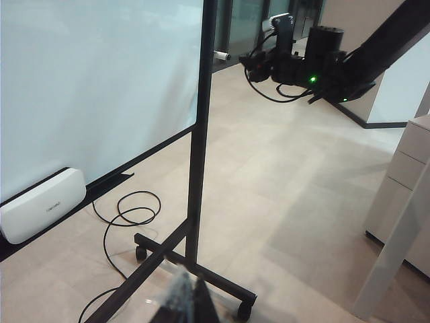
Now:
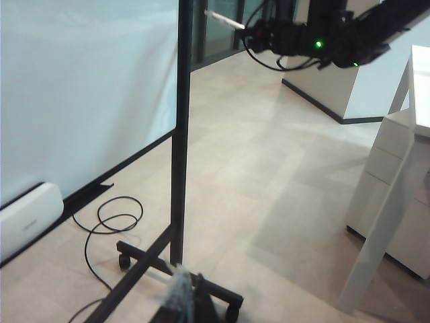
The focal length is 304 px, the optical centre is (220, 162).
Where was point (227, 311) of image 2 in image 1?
[239, 308]
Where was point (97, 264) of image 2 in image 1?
[114, 255]
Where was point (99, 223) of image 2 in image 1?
[118, 215]
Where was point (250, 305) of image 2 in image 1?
[263, 304]
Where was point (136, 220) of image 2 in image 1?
[153, 214]
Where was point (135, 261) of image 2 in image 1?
[150, 253]
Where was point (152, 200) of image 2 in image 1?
[170, 196]
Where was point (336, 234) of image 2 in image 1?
[354, 239]
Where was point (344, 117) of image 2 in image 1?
[367, 121]
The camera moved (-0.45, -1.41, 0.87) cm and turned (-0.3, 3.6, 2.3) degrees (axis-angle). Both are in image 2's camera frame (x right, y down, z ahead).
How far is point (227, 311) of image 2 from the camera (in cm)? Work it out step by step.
In image 1: (239, 308)
Lens distortion: small
Without the rotation = (239, 308) rotated by (0.3, -3.6, -2.3) degrees = (226, 305)
Parallax in y = 305 - 311 = -6 px, too small to triangulate
Depth ≈ 104.8 cm
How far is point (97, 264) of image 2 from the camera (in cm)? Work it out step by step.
In image 1: (114, 255)
Lens distortion: small
Without the rotation = (114, 255) rotated by (0.3, -3.6, -2.3) degrees = (96, 260)
Parallax in y = 260 - 264 = -4 px, too small to triangulate
Depth ≈ 121.9 cm
